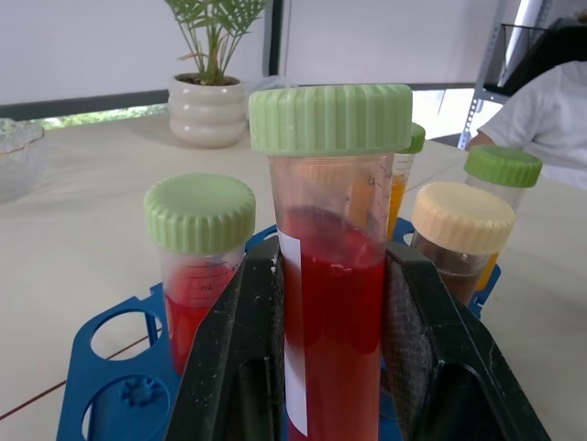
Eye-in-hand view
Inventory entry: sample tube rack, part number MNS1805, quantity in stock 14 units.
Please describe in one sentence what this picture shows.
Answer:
A black gripper holds a capped clear tube of red liquid above a pale table, with other capped tubes, a blue rack and a potted plant nearby.
distance camera pixel (x=481, y=260)
Use cm.
Answer:
12.8
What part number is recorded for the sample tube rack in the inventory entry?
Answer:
The recorded part number is MNS1805.
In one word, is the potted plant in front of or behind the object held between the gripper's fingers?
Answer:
Behind
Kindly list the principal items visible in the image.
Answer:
Capped tubes, blue rack, black gripper, potted plant, table
